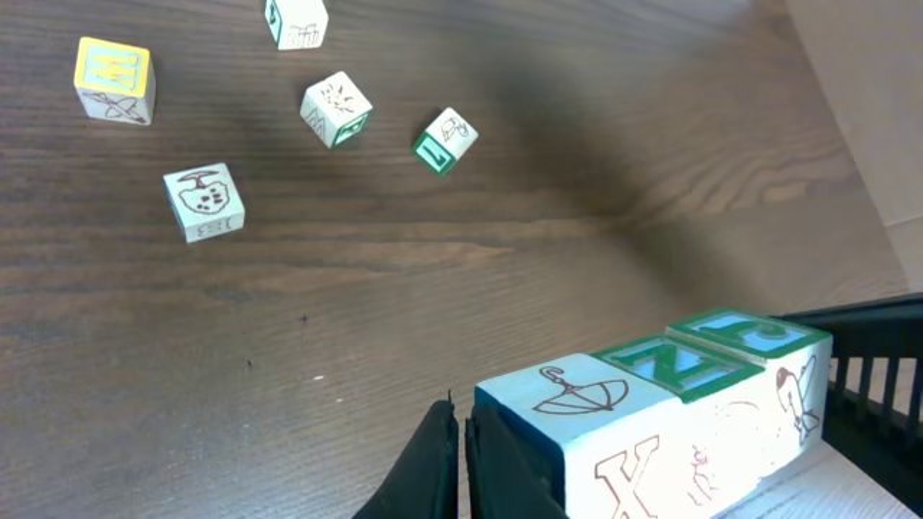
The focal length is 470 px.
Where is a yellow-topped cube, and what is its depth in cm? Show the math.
Position in the image: (111, 80)
Opposite edges: (110, 119), (120, 44)
Span in pixels = √((120 - 110)² + (119 - 44)²) = 76 px
Real span ≈ 4.0 cm
Distance from the camera = focal length × real span / span in pixels = 470 × 4.0 / 76 = 24.7 cm
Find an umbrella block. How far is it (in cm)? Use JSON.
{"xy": [568, 397], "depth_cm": 9.0}
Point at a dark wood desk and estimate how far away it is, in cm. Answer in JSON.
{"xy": [431, 289], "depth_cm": 31.8}
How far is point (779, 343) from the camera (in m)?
0.11
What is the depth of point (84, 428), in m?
0.22
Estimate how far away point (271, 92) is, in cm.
30.3
